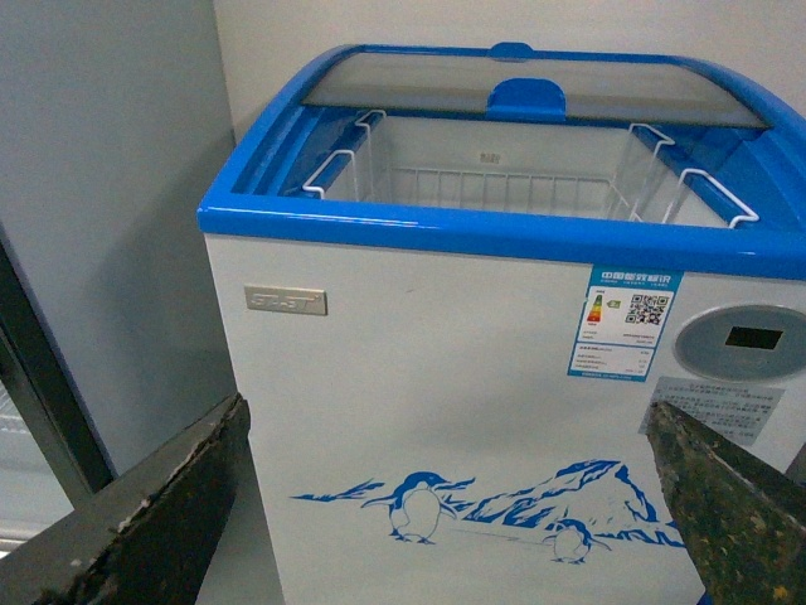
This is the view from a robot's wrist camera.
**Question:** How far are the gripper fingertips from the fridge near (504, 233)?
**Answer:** Roughly 28.0 centimetres

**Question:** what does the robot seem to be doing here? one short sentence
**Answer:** It seems to be approaching a chest freezer, maybe to work its lid or reach inside.

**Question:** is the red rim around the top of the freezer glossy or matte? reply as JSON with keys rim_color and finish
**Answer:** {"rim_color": "blue, not red", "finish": "glossy"}

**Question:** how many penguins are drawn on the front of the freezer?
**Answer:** two penguins

